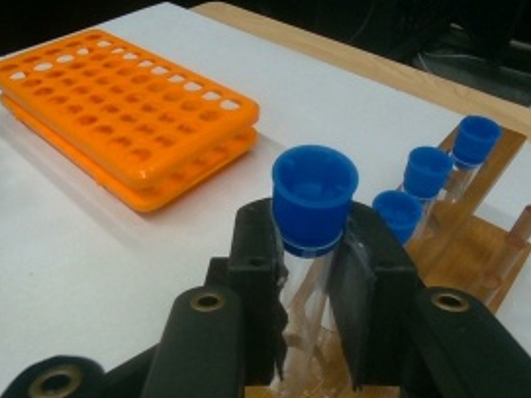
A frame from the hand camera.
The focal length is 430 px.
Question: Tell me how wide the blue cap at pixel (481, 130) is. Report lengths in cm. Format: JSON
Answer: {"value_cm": 1.6}

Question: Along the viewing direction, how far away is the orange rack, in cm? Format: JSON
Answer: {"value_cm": 32.2}

